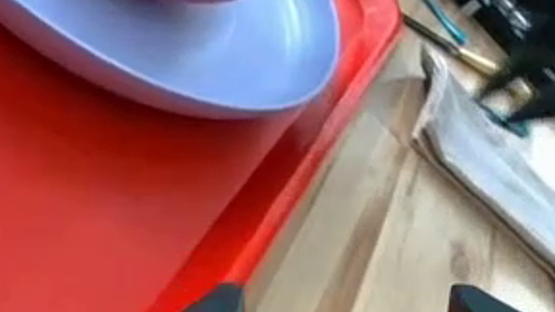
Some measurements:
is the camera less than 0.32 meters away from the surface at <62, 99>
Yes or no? yes
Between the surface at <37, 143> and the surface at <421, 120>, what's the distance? The distance is about 294 millimeters.
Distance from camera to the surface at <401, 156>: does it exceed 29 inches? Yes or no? no
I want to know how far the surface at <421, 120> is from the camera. The depth is 455 millimeters.
